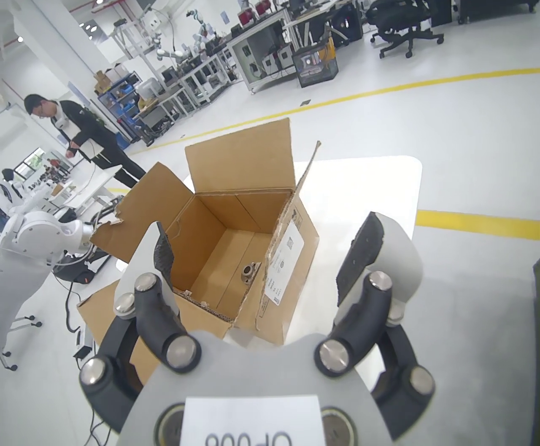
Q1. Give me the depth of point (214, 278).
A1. ~0.536 m.

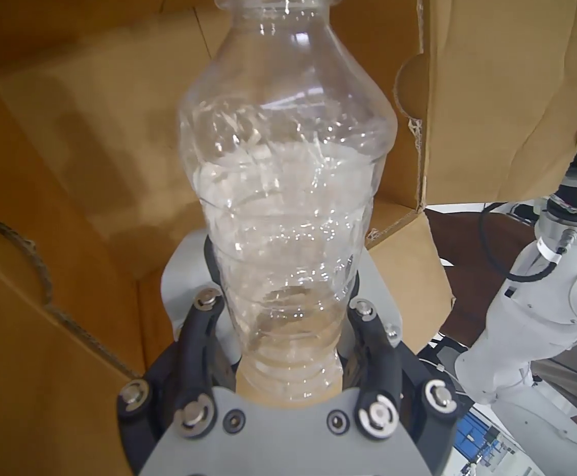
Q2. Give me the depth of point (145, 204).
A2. ~0.259 m.

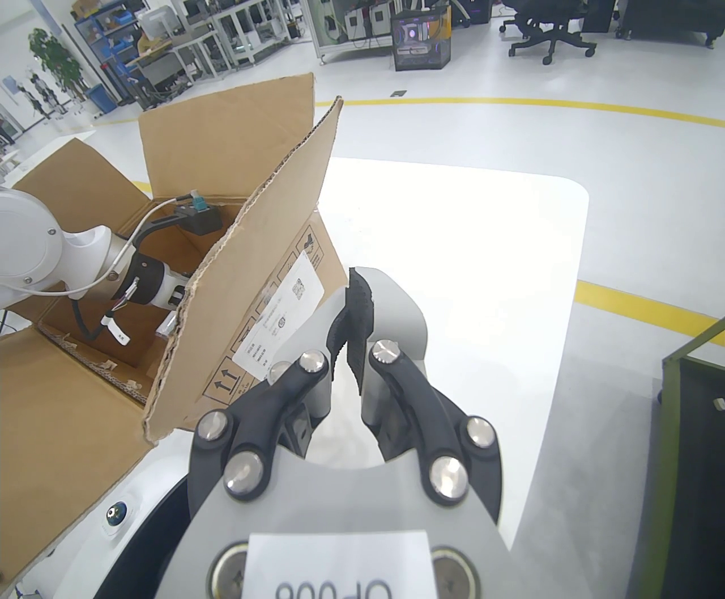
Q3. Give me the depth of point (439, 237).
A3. ~0.432 m.

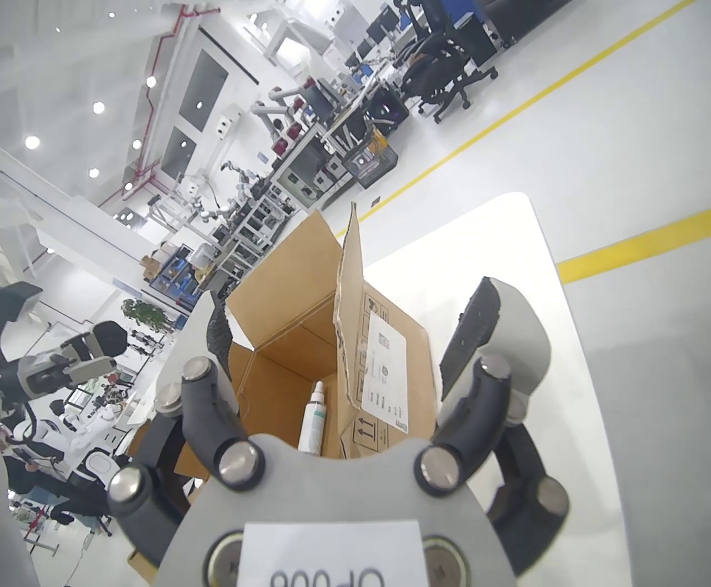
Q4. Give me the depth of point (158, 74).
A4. ~4.972 m.

